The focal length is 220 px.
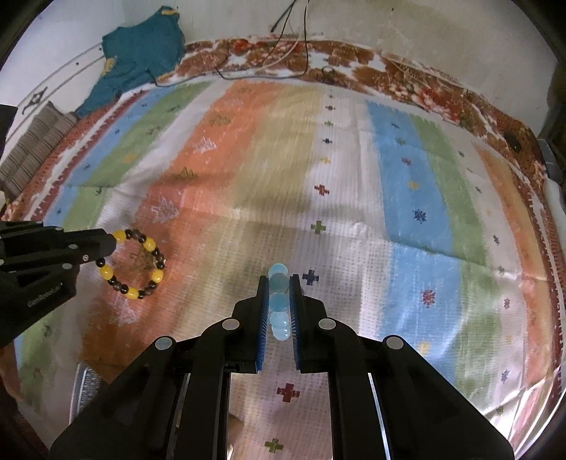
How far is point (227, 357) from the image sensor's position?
0.212 feet

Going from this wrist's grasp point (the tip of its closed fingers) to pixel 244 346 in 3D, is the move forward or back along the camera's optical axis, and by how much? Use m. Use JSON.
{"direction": "back", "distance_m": 0.060}

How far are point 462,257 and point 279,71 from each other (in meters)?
0.596

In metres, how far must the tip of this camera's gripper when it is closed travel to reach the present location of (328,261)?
0.100

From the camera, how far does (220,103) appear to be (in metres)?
0.376

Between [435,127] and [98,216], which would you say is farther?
[435,127]

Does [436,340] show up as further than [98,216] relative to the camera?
No

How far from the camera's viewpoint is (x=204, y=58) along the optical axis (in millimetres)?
539

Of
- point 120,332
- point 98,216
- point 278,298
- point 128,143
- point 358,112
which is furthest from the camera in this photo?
point 358,112

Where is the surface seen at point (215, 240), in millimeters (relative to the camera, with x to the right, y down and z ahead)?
(-72, 10, 231)

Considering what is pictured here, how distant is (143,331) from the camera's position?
17.2cm

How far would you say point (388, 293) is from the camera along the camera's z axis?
19.9 centimetres

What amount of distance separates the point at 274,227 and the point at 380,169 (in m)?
0.187

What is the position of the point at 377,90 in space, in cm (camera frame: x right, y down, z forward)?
(25.8, -38.1, 46.0)

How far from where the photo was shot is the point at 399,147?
32.9 centimetres

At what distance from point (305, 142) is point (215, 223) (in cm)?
18.6

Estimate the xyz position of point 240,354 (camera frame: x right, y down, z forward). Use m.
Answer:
(-0.015, 0.043, 0.066)

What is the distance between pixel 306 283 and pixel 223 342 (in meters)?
0.147

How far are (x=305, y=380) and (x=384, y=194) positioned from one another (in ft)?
0.791

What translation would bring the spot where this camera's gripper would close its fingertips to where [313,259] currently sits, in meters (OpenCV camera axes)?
(0.030, -0.007, 0.090)

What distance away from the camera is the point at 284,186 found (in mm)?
266

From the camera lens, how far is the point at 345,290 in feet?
0.664

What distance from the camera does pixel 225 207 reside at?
0.249 meters

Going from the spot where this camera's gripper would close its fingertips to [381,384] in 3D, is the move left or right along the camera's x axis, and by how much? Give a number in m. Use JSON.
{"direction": "right", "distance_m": 0.033}

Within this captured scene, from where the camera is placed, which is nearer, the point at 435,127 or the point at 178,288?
the point at 178,288

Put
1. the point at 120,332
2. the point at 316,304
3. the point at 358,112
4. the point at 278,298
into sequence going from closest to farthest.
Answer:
1. the point at 316,304
2. the point at 278,298
3. the point at 120,332
4. the point at 358,112

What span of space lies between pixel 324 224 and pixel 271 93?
0.341 metres
